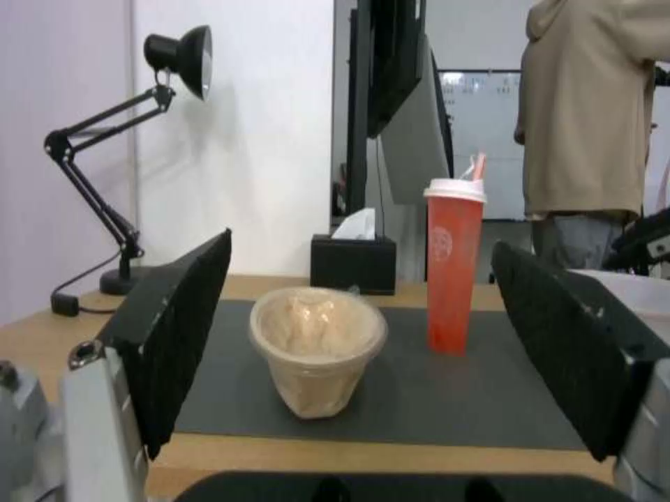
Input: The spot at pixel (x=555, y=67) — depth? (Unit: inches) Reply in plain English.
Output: The spot at pixel (x=555, y=67) has a depth from the camera of 48.2 inches.
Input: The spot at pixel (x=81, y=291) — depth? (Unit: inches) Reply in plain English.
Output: The spot at pixel (x=81, y=291) has a depth from the camera of 35.9 inches.
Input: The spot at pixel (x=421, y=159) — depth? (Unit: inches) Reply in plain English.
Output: The spot at pixel (x=421, y=159) has a depth from the camera of 73.8 inches.
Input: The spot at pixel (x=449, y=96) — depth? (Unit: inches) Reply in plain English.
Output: The spot at pixel (x=449, y=96) has a depth from the camera of 103.2 inches.
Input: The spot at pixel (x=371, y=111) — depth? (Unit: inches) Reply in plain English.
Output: The spot at pixel (x=371, y=111) has a depth from the camera of 44.1 inches.
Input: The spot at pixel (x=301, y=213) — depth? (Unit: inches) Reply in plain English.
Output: The spot at pixel (x=301, y=213) has a depth from the camera of 36.2 inches.
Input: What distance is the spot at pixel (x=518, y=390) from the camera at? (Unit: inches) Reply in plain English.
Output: Seen from the camera, the spot at pixel (x=518, y=390) lies at a depth of 15.9 inches.
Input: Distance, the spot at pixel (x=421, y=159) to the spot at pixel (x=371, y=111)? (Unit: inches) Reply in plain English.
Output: In the real scene, the spot at pixel (x=421, y=159) and the spot at pixel (x=371, y=111) are separated by 33.0 inches, point to point.
